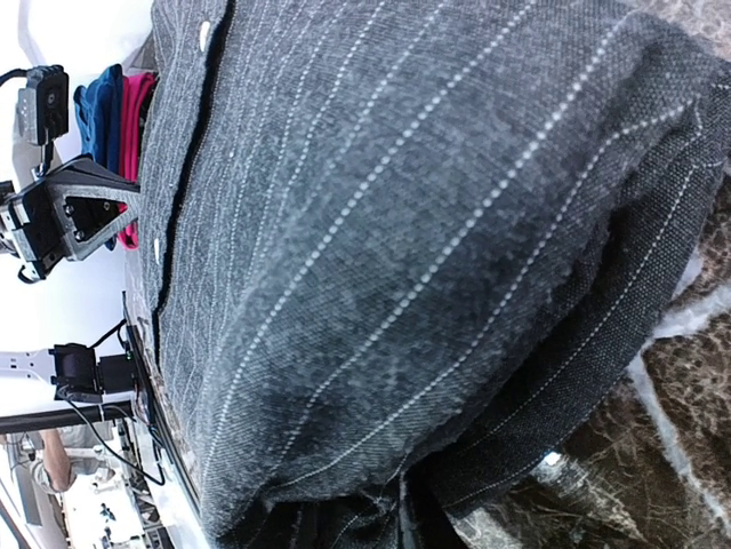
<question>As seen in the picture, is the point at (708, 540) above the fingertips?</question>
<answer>No.</answer>
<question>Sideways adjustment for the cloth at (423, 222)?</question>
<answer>8mm right or so.</answer>
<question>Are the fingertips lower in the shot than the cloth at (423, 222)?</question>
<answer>Yes.</answer>
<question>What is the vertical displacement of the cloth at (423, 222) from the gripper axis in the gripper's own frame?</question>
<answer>The cloth at (423, 222) is 72mm up.</answer>
